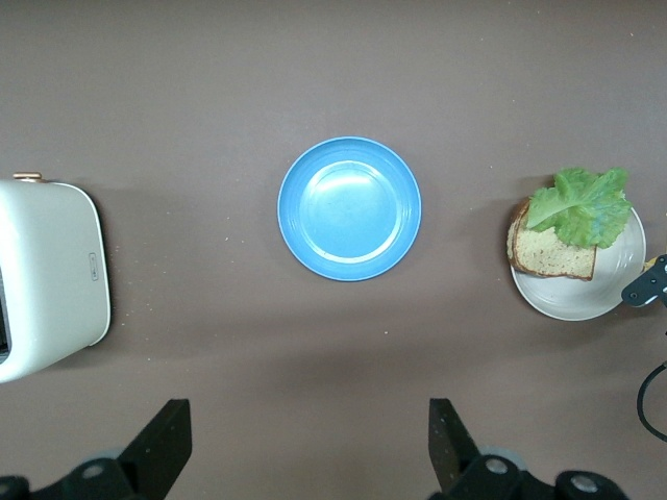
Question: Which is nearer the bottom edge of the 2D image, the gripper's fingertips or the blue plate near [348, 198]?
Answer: The gripper's fingertips.

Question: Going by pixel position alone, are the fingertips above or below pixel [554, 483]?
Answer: Above.

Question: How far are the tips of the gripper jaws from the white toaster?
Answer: 429 millimetres.

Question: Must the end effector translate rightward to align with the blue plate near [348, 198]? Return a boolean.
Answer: True

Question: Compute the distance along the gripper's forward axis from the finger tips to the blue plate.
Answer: 421 millimetres.

